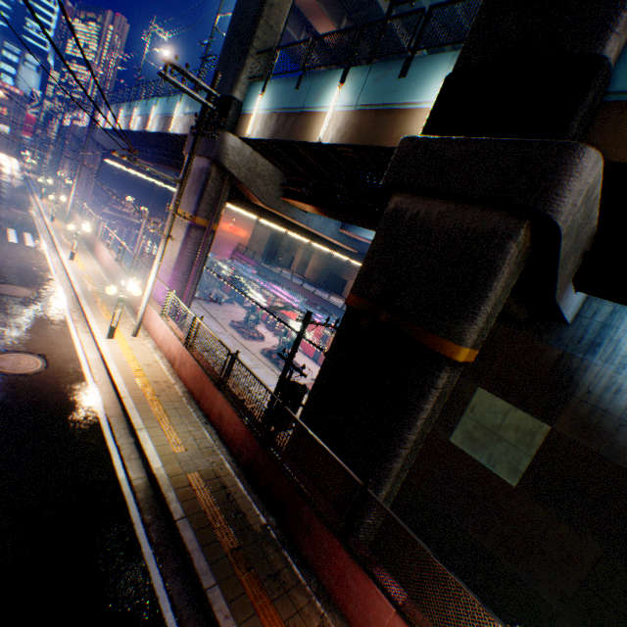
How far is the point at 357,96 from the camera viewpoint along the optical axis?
1023 cm

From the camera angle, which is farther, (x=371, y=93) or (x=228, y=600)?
(x=371, y=93)

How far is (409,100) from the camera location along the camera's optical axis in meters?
8.87

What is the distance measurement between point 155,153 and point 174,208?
27820 mm

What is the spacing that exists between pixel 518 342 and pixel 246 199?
15.6 metres

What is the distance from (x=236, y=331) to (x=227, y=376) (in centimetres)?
2806

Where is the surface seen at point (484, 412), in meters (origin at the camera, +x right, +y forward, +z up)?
(7.83, 14.35, -4.55)

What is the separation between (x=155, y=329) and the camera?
41.6ft

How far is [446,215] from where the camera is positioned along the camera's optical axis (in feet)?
22.9

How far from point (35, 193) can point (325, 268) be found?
1805 inches

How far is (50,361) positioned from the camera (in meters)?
9.31

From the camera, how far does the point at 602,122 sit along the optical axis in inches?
235

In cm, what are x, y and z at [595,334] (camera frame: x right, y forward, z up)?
(1098, 1222, -82)

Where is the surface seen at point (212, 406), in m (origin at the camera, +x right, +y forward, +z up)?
(-2.99, 9.23, -2.73)

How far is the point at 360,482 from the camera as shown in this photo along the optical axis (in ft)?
18.5

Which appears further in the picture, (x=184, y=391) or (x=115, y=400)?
(x=184, y=391)

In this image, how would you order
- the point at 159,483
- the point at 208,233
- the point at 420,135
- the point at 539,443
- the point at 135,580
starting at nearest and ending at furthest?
the point at 135,580
the point at 159,483
the point at 420,135
the point at 539,443
the point at 208,233

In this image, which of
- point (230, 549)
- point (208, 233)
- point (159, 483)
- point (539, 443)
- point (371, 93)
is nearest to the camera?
point (230, 549)

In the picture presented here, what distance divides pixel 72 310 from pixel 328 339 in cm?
2624

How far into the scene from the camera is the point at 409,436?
23.2ft

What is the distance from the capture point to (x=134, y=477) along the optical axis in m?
6.79

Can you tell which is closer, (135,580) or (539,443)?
(135,580)

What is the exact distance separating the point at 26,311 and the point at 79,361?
151 inches
